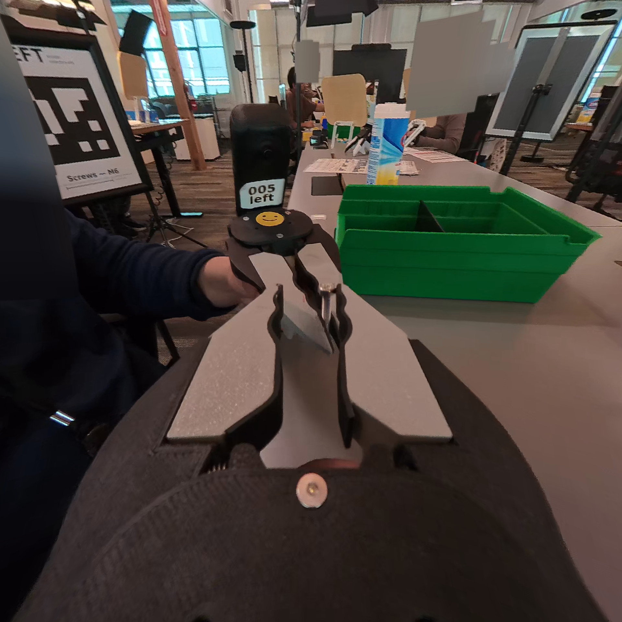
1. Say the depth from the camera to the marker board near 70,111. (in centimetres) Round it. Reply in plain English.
The photo places the marker board near 70,111 at a depth of 57 cm.
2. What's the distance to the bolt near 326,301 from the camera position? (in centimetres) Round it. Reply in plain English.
The camera sees the bolt near 326,301 at a depth of 16 cm.
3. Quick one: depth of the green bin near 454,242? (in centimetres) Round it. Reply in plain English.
The green bin near 454,242 lies at roughly 30 cm from the camera.
